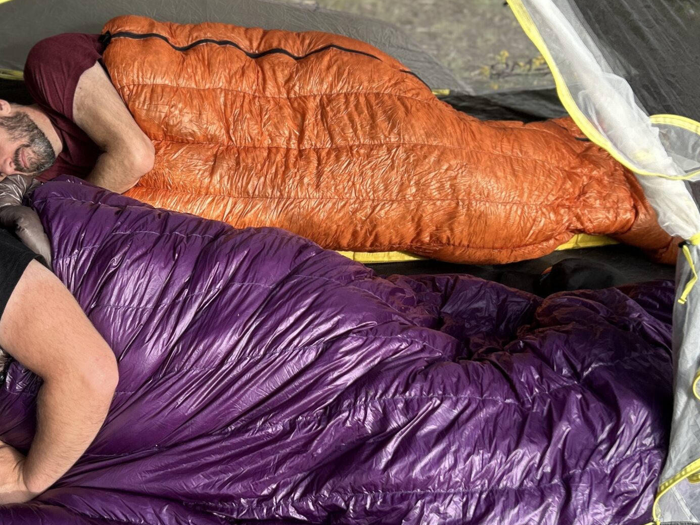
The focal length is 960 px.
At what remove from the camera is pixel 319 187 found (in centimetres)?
277

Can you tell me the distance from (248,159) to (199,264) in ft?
2.29

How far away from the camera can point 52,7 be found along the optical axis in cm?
313

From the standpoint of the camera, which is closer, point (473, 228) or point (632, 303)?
point (632, 303)

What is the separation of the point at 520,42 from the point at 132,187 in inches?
69.8

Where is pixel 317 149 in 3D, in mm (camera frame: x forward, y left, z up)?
(2816, 97, 329)

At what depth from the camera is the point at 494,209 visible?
2.78 metres

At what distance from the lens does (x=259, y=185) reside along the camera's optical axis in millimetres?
2774

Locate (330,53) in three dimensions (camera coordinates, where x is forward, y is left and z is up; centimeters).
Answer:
(293, 6, 63)

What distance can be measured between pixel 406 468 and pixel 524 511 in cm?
26

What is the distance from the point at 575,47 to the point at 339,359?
847 millimetres

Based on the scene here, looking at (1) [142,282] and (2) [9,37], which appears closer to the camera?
(1) [142,282]

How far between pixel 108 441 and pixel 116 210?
21.0 inches

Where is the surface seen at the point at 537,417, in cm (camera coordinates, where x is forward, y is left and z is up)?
(212, -40, -34)

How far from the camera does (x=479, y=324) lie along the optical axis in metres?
2.51

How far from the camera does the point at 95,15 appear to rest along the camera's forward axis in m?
3.14

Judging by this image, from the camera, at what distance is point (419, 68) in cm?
344

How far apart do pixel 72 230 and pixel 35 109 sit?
871 millimetres

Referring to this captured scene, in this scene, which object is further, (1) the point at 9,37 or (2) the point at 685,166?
(1) the point at 9,37

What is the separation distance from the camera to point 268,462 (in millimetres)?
2111

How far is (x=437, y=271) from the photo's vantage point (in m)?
2.93
